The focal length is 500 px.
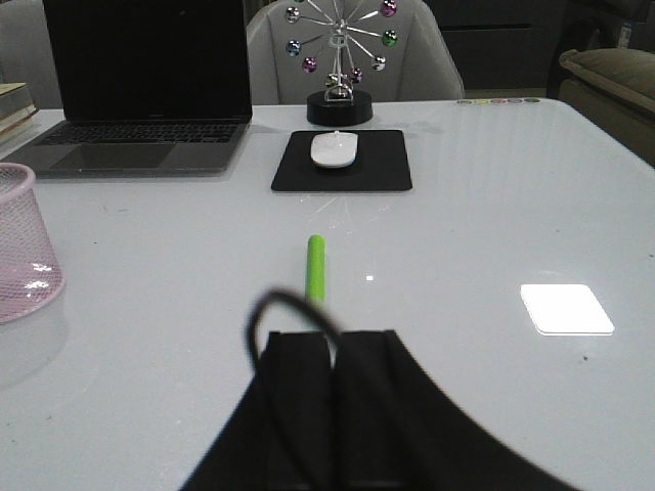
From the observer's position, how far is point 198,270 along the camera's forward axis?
0.45 metres

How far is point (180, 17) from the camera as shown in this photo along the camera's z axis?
0.75m

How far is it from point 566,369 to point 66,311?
14.58 inches

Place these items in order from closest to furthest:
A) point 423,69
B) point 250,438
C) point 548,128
1. point 250,438
2. point 548,128
3. point 423,69

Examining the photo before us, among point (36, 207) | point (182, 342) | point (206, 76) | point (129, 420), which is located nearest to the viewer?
point (129, 420)

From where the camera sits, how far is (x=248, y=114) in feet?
2.63

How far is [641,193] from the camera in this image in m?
0.55

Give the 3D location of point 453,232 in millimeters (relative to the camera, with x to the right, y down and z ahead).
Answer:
(125, -1, 487)

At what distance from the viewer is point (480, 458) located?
0.07 metres

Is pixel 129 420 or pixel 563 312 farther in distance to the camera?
pixel 563 312

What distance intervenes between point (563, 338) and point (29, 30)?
124.3 centimetres

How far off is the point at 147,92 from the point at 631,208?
0.68 m

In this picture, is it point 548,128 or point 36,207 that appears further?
point 548,128

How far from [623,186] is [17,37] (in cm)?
121.4

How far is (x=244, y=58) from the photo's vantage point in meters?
0.77

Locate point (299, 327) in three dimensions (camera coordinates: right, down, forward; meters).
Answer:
(-0.019, 0.070, 0.378)

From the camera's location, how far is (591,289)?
0.40 m

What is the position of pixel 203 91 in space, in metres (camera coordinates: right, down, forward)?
(-0.189, -0.222, 0.790)

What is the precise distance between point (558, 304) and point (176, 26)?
2.146 ft

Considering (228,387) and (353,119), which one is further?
(353,119)

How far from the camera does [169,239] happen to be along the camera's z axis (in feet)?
1.62

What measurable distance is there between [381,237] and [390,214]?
0.161 ft

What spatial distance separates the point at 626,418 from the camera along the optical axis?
29.6 centimetres
